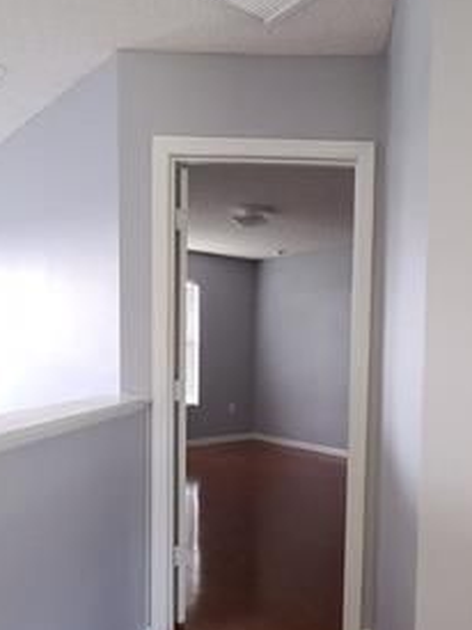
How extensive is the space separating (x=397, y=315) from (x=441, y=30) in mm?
737

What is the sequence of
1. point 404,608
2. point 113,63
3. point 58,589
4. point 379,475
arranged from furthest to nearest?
point 113,63 > point 379,475 > point 58,589 > point 404,608

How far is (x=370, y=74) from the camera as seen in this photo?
2.27 metres

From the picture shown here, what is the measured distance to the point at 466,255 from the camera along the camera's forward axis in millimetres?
1097

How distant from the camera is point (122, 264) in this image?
2329 mm

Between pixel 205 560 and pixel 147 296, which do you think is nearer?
pixel 147 296

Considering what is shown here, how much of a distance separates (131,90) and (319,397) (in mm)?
4909

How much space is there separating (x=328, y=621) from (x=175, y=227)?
6.25 feet

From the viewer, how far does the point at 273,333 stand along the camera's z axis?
735 cm

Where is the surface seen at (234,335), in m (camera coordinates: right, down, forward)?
(0.04, 0.34, 7.45)

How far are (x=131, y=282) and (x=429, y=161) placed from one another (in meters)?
1.41

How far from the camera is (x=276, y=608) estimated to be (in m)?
2.48

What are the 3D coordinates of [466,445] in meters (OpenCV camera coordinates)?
(0.49, 0.28, 1.05)

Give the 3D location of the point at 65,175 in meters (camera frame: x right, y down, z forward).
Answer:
(-0.76, -0.62, 2.82)

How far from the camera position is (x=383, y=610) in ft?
5.63

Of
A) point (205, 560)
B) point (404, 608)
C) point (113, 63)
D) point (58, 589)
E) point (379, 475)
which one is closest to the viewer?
point (404, 608)

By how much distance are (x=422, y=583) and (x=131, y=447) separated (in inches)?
51.4

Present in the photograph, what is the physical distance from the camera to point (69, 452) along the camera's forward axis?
1.64 metres

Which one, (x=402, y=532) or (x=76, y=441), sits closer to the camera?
(x=402, y=532)

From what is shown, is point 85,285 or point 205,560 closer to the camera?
point 85,285

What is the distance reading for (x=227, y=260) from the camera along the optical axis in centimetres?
746

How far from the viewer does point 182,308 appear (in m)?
2.39

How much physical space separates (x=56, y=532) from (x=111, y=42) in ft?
6.10
